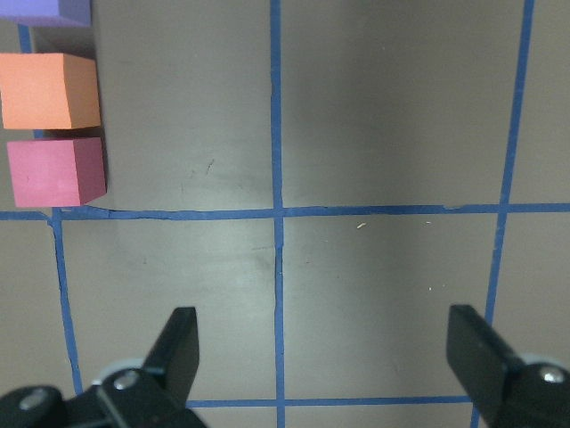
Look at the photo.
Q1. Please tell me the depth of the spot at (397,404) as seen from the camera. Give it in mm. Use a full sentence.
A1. Relative to the camera, the spot at (397,404) sits at a depth of 509 mm.

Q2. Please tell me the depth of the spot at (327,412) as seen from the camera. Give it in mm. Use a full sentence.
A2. Relative to the camera, the spot at (327,412) sits at a depth of 510 mm.

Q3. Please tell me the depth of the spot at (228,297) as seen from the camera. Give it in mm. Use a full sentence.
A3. Relative to the camera, the spot at (228,297) sits at a depth of 469 mm.

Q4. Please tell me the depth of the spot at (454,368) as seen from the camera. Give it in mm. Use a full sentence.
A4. Relative to the camera, the spot at (454,368) sits at a depth of 138 mm.

